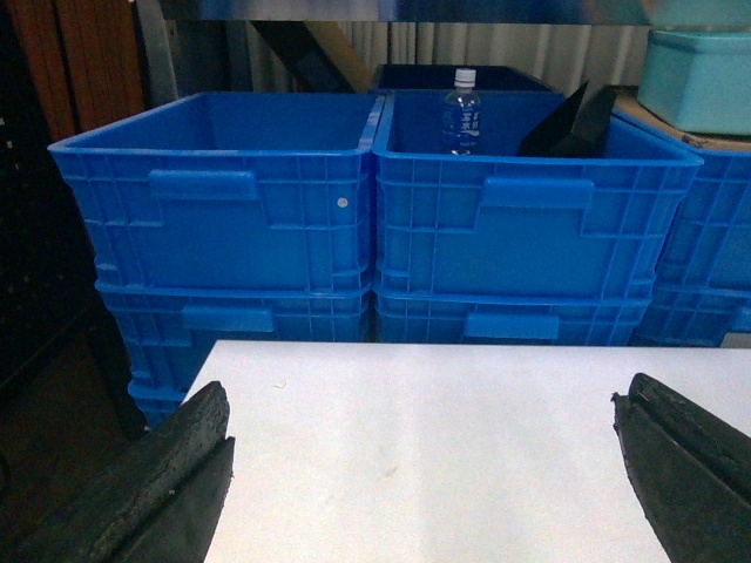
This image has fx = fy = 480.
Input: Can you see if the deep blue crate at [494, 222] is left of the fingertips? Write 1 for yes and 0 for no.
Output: 0
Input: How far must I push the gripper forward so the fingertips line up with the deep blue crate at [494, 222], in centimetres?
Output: 37
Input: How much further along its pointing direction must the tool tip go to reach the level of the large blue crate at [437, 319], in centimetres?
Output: 37
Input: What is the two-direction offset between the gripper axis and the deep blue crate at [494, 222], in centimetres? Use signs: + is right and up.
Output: +10, -11
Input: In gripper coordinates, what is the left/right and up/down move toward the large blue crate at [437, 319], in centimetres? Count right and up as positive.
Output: +5, -23
